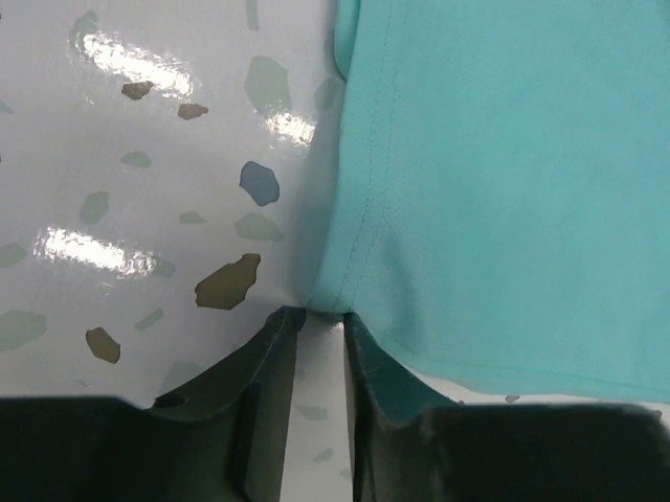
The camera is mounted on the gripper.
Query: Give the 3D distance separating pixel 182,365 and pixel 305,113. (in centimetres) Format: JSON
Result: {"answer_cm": 9.8}
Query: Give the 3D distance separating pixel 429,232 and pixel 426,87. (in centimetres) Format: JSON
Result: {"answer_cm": 5.4}
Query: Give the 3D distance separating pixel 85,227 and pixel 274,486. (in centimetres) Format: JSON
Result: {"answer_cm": 9.6}
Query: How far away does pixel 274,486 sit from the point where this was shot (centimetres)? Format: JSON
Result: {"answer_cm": 10.9}
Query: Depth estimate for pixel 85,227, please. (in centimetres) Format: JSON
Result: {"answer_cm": 12.7}
